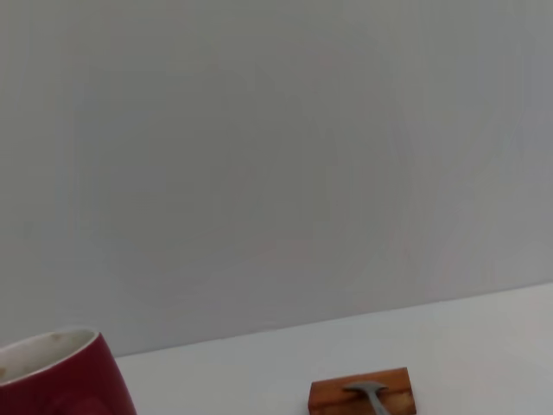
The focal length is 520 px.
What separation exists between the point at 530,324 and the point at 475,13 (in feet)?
0.832

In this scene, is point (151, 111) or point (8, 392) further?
point (151, 111)

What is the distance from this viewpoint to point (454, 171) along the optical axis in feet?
1.520

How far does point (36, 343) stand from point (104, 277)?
17.2 cm

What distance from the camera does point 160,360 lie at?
0.493 m

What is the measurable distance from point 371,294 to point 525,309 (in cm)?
12.9

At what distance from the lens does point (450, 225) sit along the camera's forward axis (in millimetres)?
474

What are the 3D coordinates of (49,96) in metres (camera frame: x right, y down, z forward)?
(-0.200, -0.097, 0.454)

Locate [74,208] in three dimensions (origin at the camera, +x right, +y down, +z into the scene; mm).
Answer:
(-189, 0, 479)

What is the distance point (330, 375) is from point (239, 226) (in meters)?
0.158

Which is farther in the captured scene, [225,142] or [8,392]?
[225,142]

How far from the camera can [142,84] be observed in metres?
0.452

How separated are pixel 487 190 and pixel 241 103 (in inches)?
9.08

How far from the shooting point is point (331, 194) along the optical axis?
471 millimetres

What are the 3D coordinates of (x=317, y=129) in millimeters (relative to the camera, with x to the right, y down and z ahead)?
(31, -70, 458)

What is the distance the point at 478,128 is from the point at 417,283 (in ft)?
0.487

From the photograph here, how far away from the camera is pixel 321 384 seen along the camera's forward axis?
335 millimetres

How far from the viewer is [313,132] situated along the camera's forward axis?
1.504 feet

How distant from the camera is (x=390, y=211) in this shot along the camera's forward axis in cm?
47.3

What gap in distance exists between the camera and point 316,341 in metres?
0.456

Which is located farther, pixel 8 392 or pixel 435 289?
pixel 435 289
